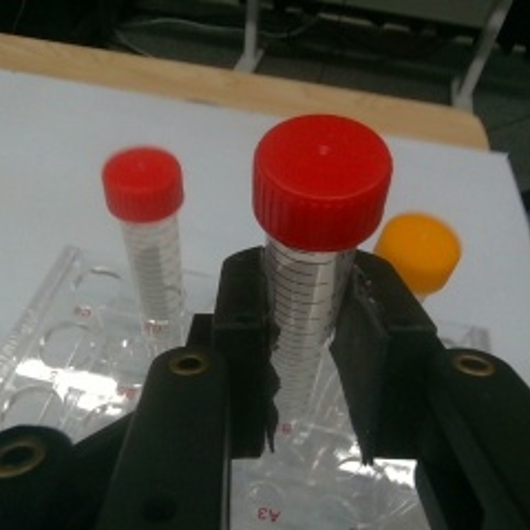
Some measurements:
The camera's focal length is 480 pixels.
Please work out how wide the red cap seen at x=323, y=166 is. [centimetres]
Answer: 1.7cm
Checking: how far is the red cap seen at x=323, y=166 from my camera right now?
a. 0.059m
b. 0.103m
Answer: a
